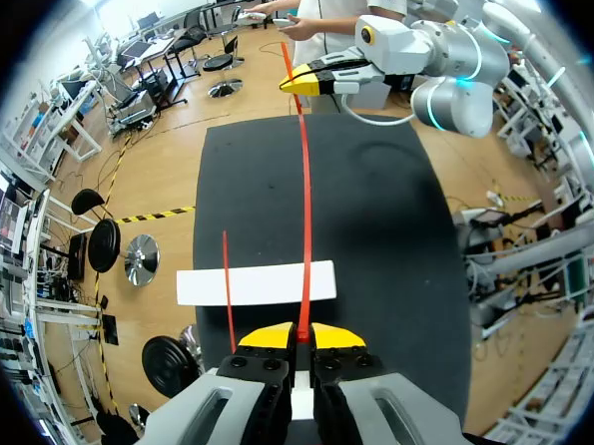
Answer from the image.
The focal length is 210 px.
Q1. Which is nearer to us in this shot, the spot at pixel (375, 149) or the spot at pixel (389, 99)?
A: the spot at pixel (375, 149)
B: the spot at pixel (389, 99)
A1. A

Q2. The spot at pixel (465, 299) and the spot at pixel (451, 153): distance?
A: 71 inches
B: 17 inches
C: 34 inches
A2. A

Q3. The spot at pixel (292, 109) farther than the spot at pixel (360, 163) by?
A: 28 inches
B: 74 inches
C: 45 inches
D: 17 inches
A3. C

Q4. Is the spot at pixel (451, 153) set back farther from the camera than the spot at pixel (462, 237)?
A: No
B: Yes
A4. B

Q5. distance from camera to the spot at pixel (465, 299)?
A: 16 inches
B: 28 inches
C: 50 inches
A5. A

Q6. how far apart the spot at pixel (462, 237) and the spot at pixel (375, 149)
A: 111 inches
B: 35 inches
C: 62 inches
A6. B

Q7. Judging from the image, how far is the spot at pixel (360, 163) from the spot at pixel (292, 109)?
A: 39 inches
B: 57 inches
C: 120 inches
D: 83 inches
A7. B

